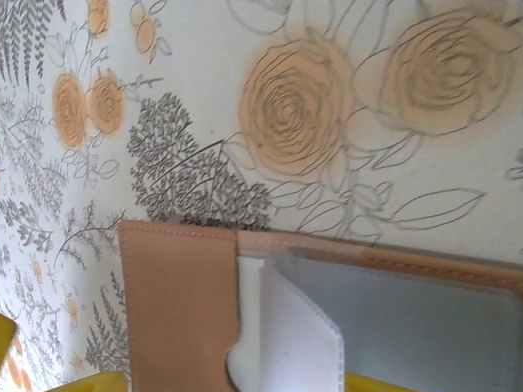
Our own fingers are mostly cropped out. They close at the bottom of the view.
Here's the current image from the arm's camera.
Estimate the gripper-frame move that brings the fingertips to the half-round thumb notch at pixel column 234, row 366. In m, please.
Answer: right 0.006, down 0.032, forward 0.041
